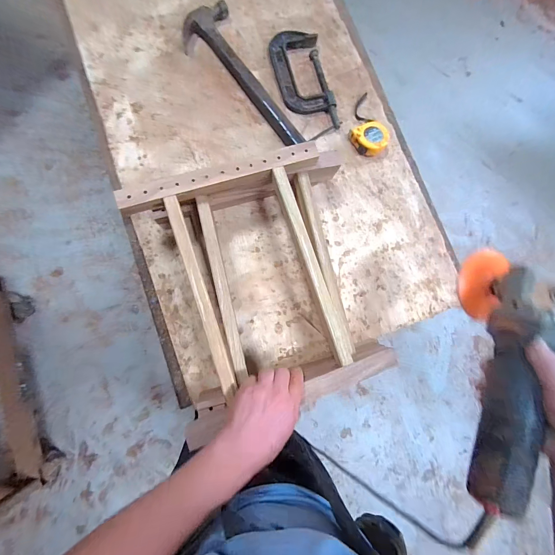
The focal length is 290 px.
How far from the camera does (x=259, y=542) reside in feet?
0.959

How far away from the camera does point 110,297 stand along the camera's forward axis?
1205 mm

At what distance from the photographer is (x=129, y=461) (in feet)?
3.716

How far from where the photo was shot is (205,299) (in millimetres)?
438

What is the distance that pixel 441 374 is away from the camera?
4.279 ft

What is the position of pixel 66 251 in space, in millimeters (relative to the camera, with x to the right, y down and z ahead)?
(-857, -106, 1201)

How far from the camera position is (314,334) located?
0.566 meters

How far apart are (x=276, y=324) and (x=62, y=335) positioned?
106.8cm

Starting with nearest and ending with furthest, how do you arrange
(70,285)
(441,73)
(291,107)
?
1. (291,107)
2. (70,285)
3. (441,73)

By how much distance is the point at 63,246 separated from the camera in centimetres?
119.9

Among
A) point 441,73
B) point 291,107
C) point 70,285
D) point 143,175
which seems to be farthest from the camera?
point 441,73

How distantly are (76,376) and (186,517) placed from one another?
3.727 ft

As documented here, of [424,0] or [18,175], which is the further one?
[424,0]

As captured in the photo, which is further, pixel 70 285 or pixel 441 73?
pixel 441 73

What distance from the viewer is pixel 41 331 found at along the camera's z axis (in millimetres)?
1153

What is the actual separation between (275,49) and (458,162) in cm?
128.7

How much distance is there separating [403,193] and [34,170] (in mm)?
1408

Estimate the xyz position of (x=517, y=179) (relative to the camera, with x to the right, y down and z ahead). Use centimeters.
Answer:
(119.3, -48.9, 146.5)

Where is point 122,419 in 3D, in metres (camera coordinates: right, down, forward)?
(-0.603, 0.555, 1.150)

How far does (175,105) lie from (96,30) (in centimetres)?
21.2

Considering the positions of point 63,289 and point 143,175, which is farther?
point 63,289

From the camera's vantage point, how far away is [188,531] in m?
0.295

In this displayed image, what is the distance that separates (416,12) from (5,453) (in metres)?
2.750
